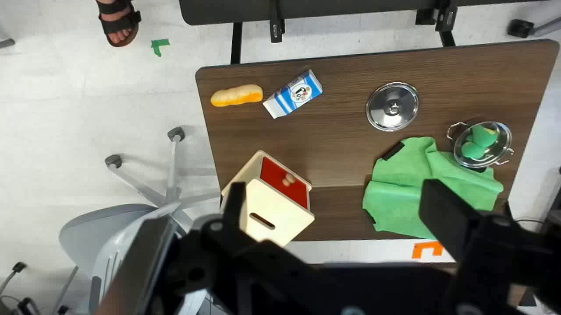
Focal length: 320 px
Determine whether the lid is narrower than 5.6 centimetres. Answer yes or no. No.
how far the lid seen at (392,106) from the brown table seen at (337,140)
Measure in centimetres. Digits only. 12.3
